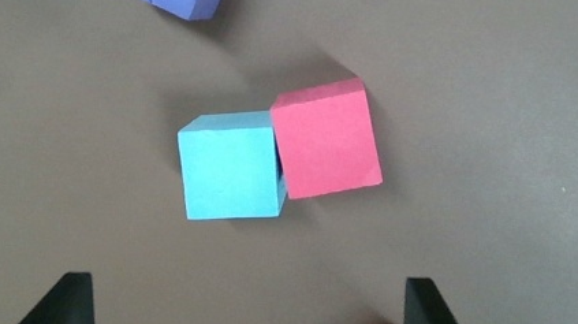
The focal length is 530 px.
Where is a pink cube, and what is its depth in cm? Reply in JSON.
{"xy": [323, 125], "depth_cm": 32.2}
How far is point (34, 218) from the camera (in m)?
0.422
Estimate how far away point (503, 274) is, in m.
0.389
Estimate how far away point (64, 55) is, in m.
0.396
